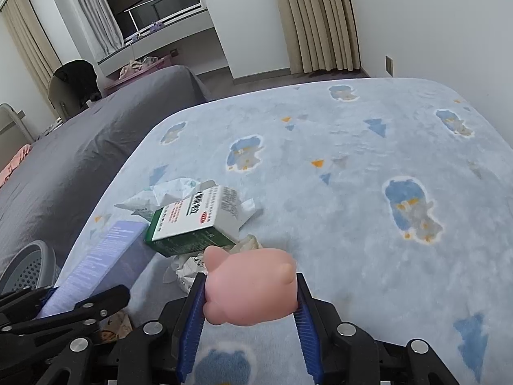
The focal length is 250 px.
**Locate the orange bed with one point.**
no orange bed in view

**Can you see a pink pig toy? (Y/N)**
Y

